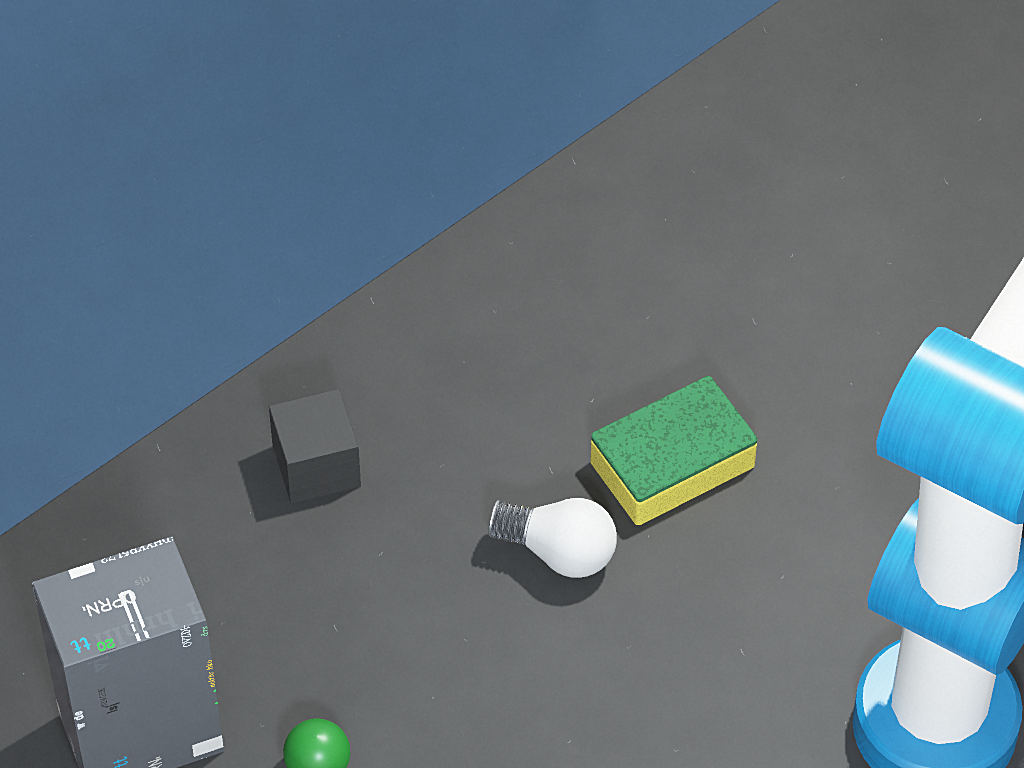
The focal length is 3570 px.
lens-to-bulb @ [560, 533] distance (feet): 7.7
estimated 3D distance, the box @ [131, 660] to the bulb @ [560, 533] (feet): 1.1
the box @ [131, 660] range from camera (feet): 7.1
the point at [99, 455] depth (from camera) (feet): 11.0
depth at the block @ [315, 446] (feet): 7.8
